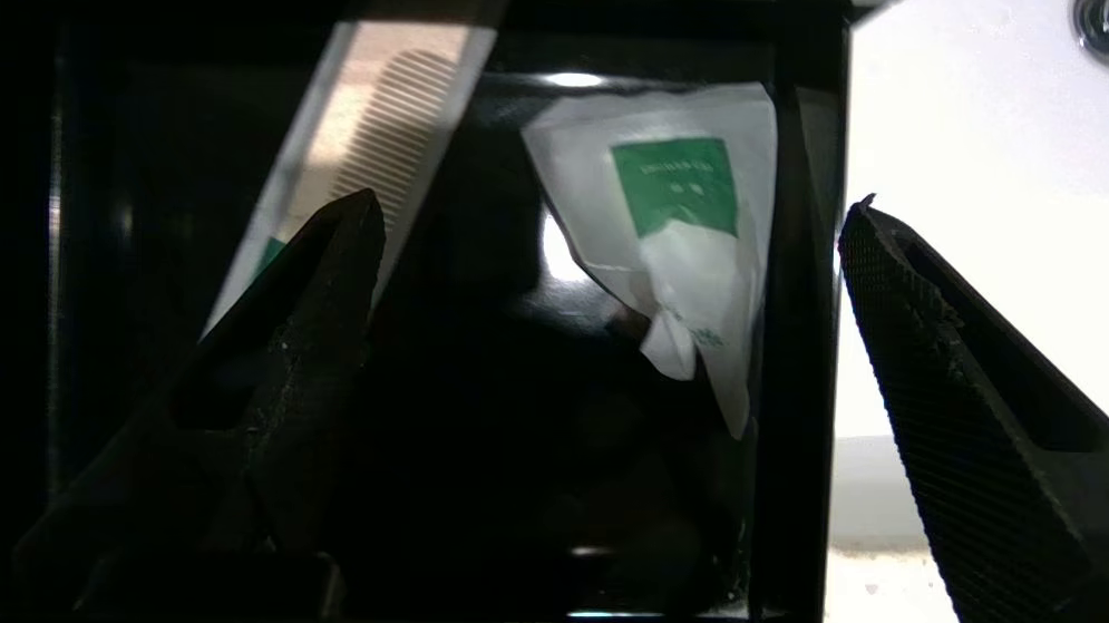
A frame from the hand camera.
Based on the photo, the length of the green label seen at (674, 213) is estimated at 2.9 centimeters.
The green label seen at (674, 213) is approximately 2.1 centimeters in width.
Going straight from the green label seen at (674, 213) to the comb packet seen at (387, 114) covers 8.1 centimeters.
